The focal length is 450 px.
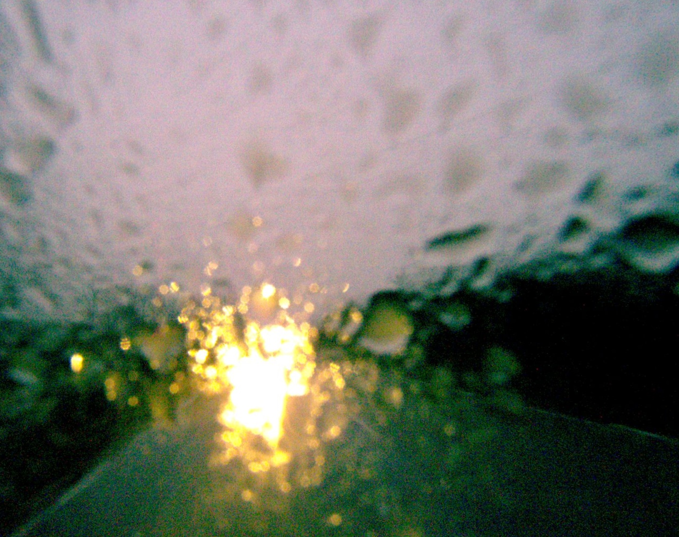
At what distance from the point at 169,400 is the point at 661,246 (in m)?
14.1

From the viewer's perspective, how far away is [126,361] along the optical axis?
2224 cm

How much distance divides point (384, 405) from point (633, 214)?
969cm

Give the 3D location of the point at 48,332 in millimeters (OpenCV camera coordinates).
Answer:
(-9714, 2029, 13604)

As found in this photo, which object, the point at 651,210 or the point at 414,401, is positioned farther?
the point at 651,210

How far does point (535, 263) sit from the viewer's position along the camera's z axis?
21.3 metres

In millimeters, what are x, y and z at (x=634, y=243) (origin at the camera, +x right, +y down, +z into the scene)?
(8943, -548, 16203)

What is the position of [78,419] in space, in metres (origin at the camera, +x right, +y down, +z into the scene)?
(-9.03, 5.15, 13.75)

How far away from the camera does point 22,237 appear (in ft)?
44.2

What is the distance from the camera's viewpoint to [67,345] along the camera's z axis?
15.9 m

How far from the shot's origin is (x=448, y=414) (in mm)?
10070

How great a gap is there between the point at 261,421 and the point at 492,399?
21.7ft

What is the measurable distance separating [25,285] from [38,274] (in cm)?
88

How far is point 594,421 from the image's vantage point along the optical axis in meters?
9.28

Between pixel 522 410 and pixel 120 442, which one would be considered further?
pixel 522 410

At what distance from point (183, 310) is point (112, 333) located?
26.8 meters

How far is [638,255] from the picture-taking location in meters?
15.5

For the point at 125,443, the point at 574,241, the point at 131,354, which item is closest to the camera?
the point at 125,443

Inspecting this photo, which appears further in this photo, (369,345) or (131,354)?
(369,345)

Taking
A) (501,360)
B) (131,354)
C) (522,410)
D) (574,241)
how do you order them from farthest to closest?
(131,354)
(501,360)
(574,241)
(522,410)

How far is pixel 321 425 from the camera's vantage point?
8582 mm

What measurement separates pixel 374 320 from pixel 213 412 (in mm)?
37603

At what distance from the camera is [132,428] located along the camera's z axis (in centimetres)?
828
